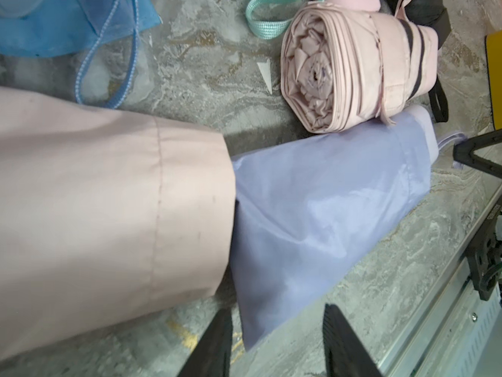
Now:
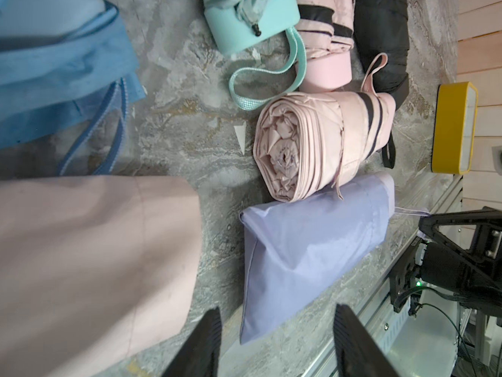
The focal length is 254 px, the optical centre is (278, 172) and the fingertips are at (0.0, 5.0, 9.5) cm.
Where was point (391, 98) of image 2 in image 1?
[431, 29]
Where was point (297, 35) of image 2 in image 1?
out of view
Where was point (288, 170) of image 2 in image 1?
[321, 89]
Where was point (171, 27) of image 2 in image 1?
out of view
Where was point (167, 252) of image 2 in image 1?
[191, 179]
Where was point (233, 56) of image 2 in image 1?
out of view
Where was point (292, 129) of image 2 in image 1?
[319, 40]
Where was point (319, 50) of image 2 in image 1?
out of view
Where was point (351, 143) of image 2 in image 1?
[392, 60]
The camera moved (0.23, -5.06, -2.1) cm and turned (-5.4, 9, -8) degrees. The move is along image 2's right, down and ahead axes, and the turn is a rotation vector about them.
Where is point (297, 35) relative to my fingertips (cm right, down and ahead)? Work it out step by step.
In image 1: out of view, so can't triangulate
Depth by eye ≈ 15.8 cm
Right of the camera ≈ 1.2 cm
Down from the camera ≈ -8.0 cm
Offset = (right, down, depth) - fingertips = (1.2, -8.0, 15.8) - (0.0, 5.0, 9.5) = (1.2, -13.0, 6.3) cm
Is that point where the fingertips would close? no
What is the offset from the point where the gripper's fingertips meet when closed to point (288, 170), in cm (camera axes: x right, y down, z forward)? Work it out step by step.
In image 1: (321, 89)
Lens distortion: small
Without the rotation = (321, 89) rotated by (5.4, -9, 8) degrees = (295, 68)
Shift in y = 68 - 170 = -102 px
Pixels from centre = 68 - 172 = -104 px
Depth = (focal length * move down - pixels from centre * move ahead) / shift = (254 * (-5.06) - (-104) * (-2.1)) / (-102) = (-1285.24 - 218.4) / (-102) = -1503.64 / (-102) = 14.7 cm
Right of the camera = (x - centre x) * depth / focal length = (288 - 278) * 14.7 / 254 = 0.6 cm
Down from the camera = (y - centre y) * depth / focal length = (170 - 172) * 14.7 / 254 = -0.1 cm
Offset = (right, down, depth) - fingertips = (0.6, -0.1, 14.7) - (0.0, 5.0, 9.5) = (0.6, -5.1, 5.2) cm
Is that point where the fingertips would close? no
